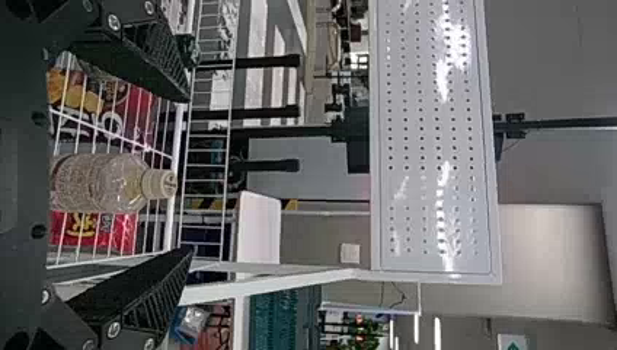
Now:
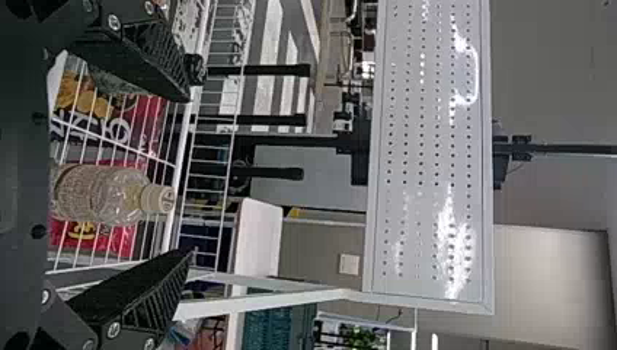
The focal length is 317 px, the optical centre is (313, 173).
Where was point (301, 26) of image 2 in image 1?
[287, 20]
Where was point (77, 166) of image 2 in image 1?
[73, 156]
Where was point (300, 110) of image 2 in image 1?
[291, 101]
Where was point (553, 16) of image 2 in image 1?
out of view
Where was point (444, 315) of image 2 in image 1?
[447, 295]
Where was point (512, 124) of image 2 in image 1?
[507, 103]
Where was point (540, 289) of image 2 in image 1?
[539, 265]
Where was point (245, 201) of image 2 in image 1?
[243, 195]
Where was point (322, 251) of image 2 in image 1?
[322, 242]
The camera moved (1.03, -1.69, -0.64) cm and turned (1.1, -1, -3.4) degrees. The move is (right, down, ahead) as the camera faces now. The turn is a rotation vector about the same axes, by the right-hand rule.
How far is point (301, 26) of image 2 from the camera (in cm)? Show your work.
Match in image 1: (287, 20)
Lens distortion: small
Corrected for the turn = (287, 20) rotated by (-1.1, 1, 3.4) degrees = (302, 26)
Parallax in x = 302 - 301 = 1 px, too small to triangulate
Estimated depth ≈ 516.8 cm
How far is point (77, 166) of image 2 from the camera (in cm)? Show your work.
Match in image 1: (73, 156)
Lens distortion: small
Corrected for the turn = (73, 156) rotated by (-1.1, 1, 3.4) degrees = (83, 148)
Parallax in y = 148 - 166 = -18 px
Pixels from centre = 148 - 173 = -25 px
Depth = (focal length × move down - pixels from centre × move ahead) / parallax = (317 × (-1.69) - (-25) × (-0.64)) / (-18) = (-535.73 - 16) / (-18) = -551.73 / (-18) = 30.7 cm
